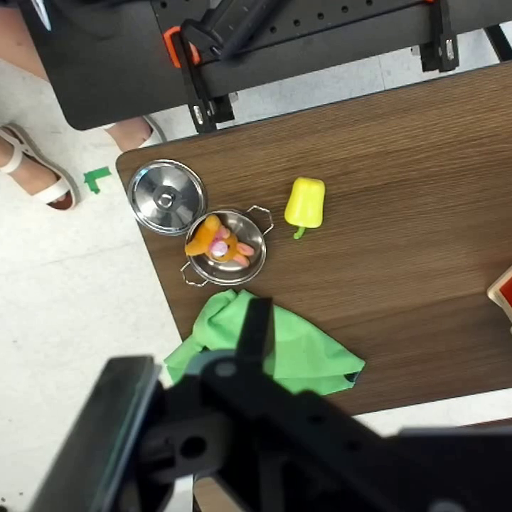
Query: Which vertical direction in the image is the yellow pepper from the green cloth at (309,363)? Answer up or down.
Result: up
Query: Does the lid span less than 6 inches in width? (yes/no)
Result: Yes
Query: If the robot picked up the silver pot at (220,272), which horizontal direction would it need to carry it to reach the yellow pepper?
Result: right
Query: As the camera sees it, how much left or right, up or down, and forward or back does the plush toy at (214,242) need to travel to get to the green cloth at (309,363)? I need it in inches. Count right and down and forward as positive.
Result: 4.4, 6.4, 3.1
